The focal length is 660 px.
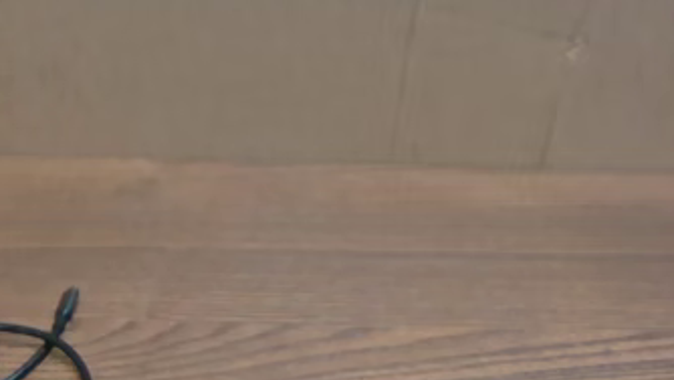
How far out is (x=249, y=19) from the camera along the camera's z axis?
0.57m

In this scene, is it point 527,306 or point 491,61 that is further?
point 491,61

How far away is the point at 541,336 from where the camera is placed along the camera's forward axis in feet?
1.37

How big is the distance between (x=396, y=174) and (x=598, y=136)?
0.646 feet

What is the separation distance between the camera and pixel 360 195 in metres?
0.58

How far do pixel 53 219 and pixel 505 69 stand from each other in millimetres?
414

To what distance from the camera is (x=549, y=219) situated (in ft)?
1.86

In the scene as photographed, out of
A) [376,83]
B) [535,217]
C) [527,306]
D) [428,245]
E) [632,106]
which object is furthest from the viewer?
[632,106]

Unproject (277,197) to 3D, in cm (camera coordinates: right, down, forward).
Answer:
(-5.2, 0.6, 56.0)

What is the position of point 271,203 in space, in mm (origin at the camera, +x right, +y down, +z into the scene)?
(-56, 11, 547)

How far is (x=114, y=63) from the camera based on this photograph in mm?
571

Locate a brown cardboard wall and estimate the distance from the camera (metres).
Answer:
(192,3), 0.562 metres

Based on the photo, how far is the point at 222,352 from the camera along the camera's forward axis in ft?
1.20

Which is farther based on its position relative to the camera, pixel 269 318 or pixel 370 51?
pixel 370 51

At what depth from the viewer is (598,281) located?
1.587ft

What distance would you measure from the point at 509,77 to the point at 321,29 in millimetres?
177

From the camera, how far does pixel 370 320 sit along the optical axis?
0.41 metres

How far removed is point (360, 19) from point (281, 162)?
14.5 cm
